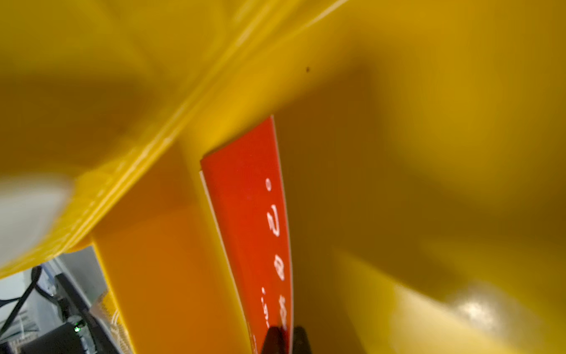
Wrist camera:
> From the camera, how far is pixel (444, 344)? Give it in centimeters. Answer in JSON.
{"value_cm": 9.8}
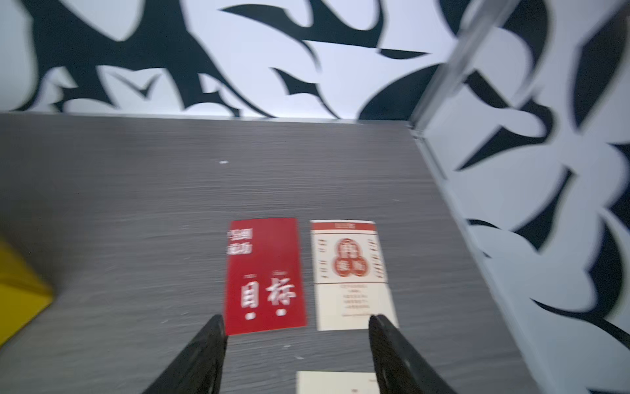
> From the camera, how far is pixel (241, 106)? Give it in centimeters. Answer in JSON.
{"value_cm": 46.0}
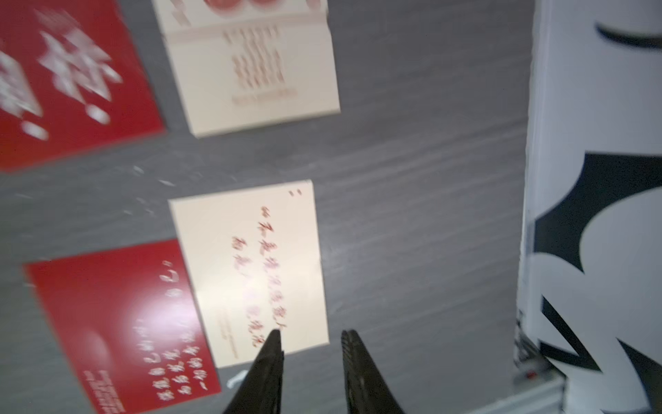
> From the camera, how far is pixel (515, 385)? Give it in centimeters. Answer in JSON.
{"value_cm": 26.9}
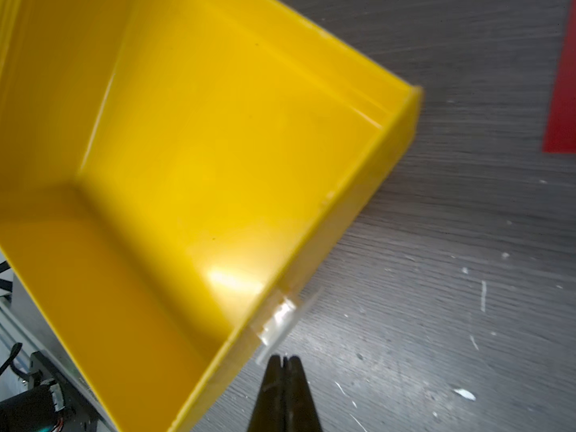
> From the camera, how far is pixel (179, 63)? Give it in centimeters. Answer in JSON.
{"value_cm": 16.4}
